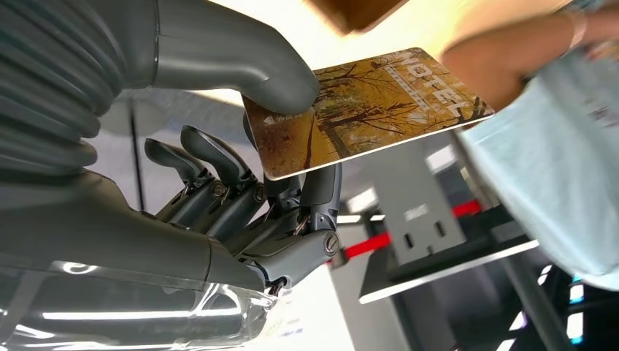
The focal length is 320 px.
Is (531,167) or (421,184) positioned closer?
(531,167)

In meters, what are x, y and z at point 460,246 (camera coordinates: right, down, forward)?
(0.407, 0.177, 0.837)

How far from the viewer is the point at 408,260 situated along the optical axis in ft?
2.908

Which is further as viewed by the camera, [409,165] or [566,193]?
[409,165]

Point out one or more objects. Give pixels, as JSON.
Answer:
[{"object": "room key", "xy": [366, 110]}]

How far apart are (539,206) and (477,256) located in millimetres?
491

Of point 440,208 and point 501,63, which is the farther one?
point 440,208

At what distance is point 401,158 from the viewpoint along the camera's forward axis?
1.010m

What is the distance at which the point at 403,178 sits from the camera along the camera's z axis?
982mm

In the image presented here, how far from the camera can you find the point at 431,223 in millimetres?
895

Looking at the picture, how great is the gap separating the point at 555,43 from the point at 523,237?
0.540 meters

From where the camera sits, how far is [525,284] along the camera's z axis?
91.16 inches

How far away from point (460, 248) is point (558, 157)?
0.519 m

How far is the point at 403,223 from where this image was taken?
932 mm

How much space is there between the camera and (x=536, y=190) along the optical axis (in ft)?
1.213

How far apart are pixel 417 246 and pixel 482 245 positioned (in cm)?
16.4

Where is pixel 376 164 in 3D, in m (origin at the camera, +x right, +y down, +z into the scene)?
(0.226, -0.052, 1.045)

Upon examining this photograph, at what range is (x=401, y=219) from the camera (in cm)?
94.0
